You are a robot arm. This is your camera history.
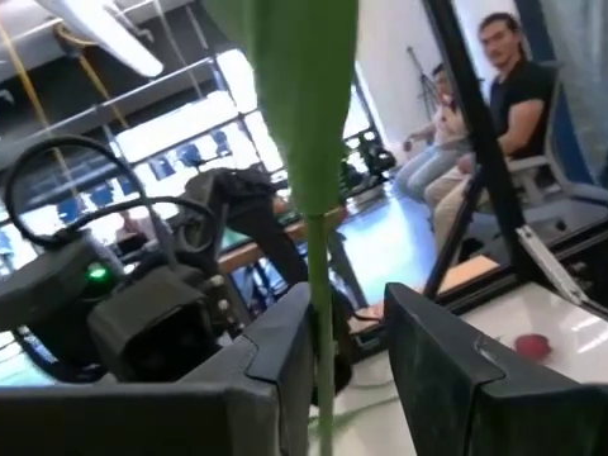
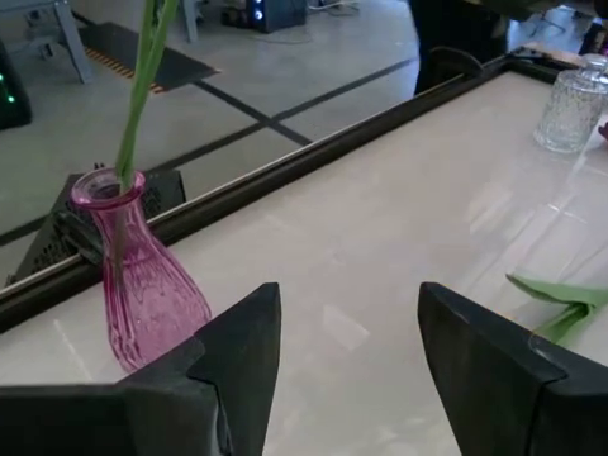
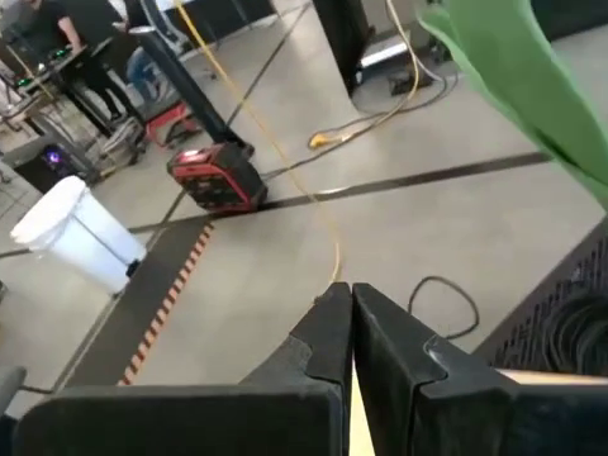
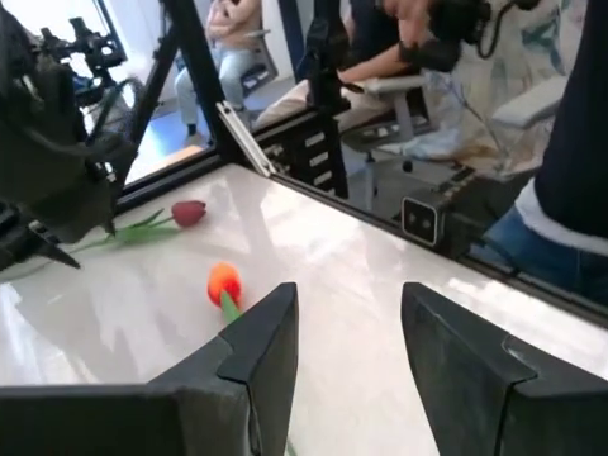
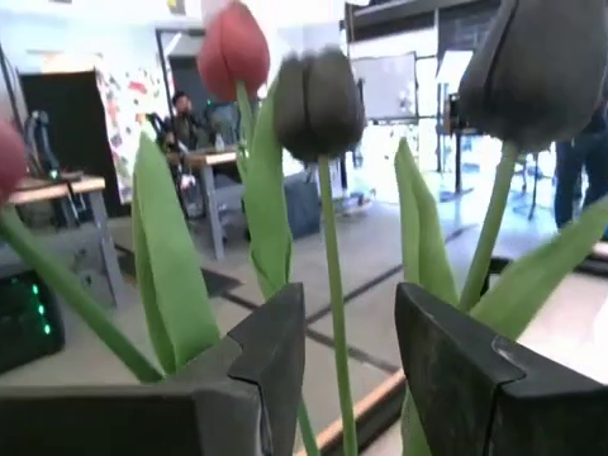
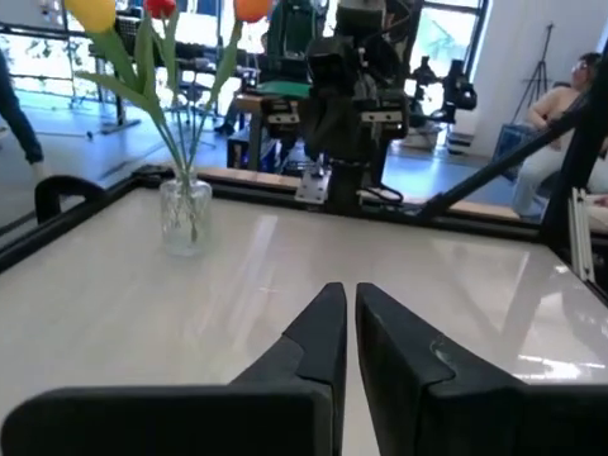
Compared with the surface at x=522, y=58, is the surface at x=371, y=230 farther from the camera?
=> no
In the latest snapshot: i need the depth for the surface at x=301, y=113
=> 0.480m
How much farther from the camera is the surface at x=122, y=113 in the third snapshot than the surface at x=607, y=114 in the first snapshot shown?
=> 1.585m
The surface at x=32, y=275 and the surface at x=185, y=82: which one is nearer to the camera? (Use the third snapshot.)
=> the surface at x=185, y=82
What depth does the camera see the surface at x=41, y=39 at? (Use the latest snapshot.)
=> 4.224m
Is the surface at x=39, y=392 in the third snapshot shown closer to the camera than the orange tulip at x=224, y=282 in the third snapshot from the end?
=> no
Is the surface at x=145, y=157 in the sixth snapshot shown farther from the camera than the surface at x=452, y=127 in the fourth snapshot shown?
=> yes
